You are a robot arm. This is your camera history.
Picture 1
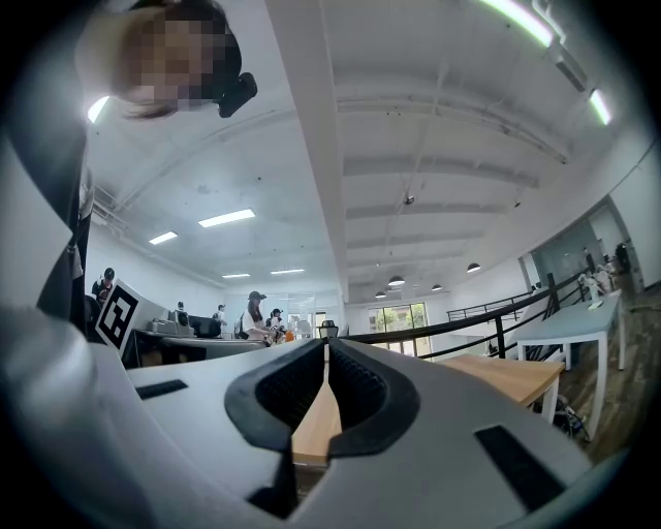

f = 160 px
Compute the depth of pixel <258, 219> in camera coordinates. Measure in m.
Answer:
approx. 3.96 m
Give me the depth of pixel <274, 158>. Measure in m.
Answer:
approx. 2.38 m
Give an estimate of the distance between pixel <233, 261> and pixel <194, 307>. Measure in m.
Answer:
approx. 2.58 m
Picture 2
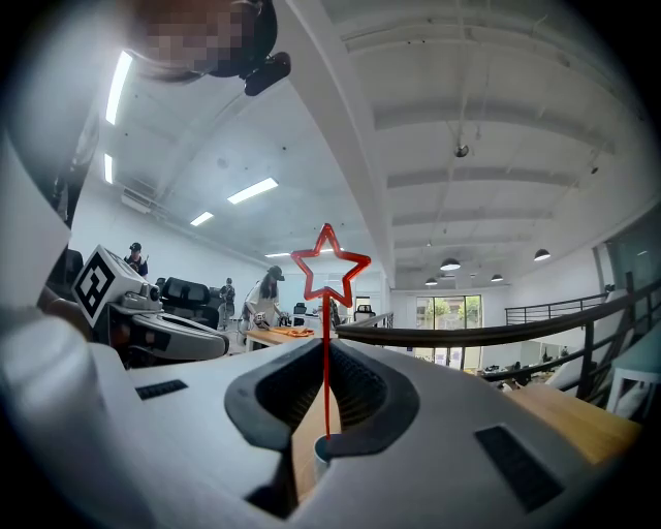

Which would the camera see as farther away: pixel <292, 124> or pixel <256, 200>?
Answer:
pixel <256, 200>
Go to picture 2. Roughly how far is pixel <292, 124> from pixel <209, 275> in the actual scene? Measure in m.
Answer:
approx. 6.13 m
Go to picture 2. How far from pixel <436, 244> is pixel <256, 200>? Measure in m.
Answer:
approx. 6.19 m
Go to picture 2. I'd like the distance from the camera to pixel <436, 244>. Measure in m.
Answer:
approx. 5.09 m
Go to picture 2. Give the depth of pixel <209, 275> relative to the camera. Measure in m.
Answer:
approx. 5.42 m
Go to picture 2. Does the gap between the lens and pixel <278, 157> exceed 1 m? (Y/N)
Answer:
Y
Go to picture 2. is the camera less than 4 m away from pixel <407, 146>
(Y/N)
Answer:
Y
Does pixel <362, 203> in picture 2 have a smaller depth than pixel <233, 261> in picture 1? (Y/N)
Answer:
Y
